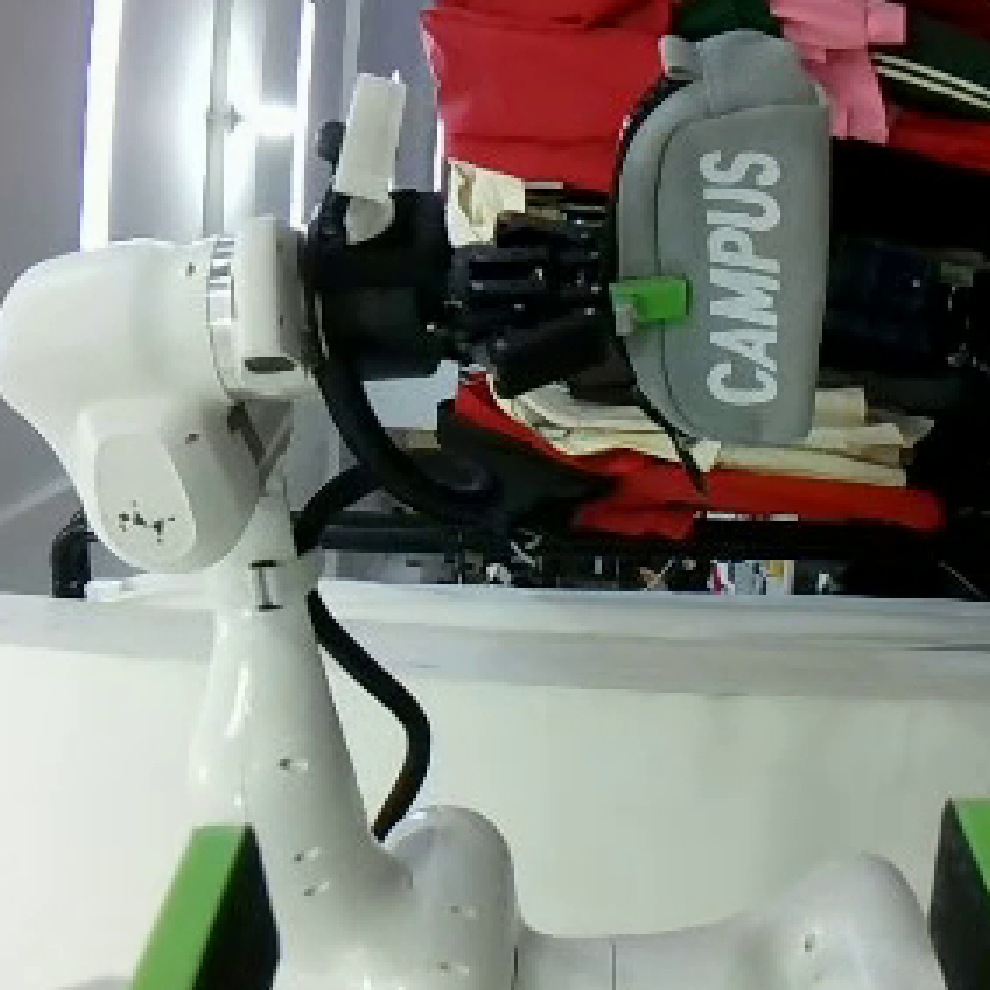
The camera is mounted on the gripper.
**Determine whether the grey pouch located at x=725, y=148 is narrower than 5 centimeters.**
no

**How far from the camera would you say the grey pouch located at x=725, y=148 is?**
Looks like 55.0 centimeters.

